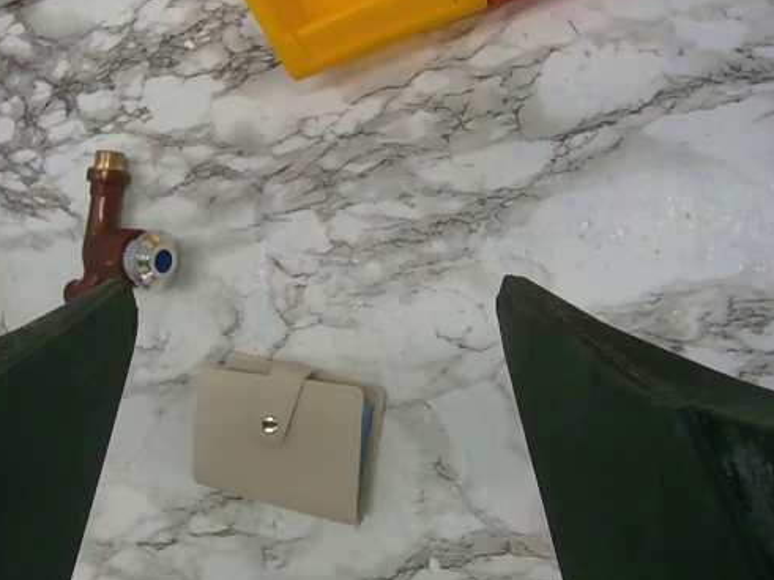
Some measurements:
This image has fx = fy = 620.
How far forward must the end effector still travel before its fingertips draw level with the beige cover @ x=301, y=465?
roughly 0.034 m
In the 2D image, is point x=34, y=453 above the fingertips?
no
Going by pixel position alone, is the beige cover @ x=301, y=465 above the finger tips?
no
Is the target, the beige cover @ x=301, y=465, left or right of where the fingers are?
left
